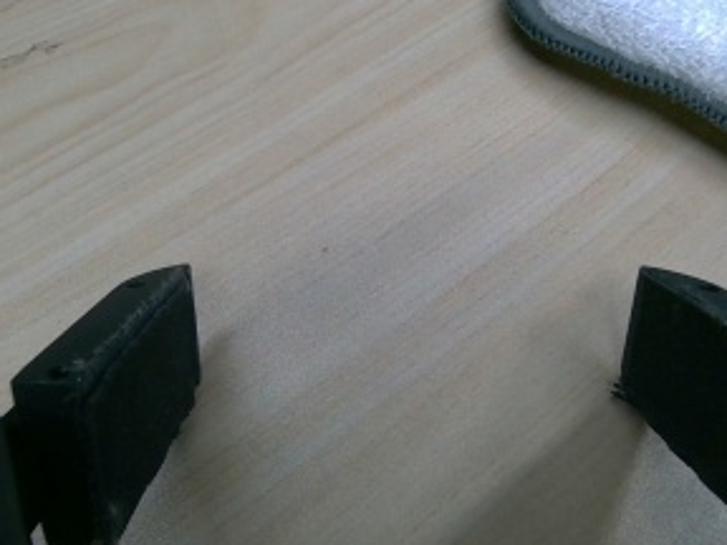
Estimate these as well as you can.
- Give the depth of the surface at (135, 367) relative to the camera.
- around 7.0cm
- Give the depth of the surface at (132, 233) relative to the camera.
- around 12.0cm
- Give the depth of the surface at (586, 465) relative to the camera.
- around 9.9cm
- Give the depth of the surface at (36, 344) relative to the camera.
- around 10.9cm
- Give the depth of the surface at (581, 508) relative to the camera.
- around 9.5cm
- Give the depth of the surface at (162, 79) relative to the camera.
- around 14.0cm
